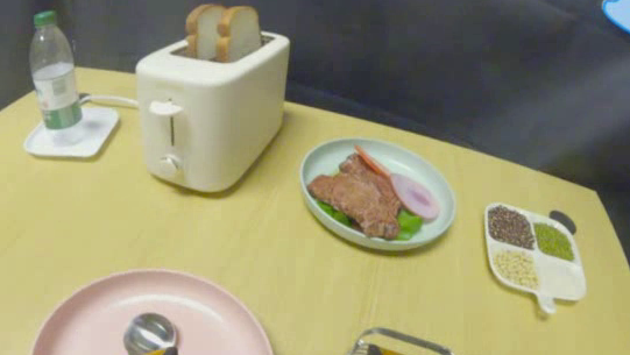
deeper object, pixel (330, 191) vs the shiny spoon at (148, 333): Pixel (330, 191).
pixel (275, 245) depth: 401 mm.
pixel (126, 339) depth (from camera): 264 mm.
camera range to pixel (56, 353): 231 mm.
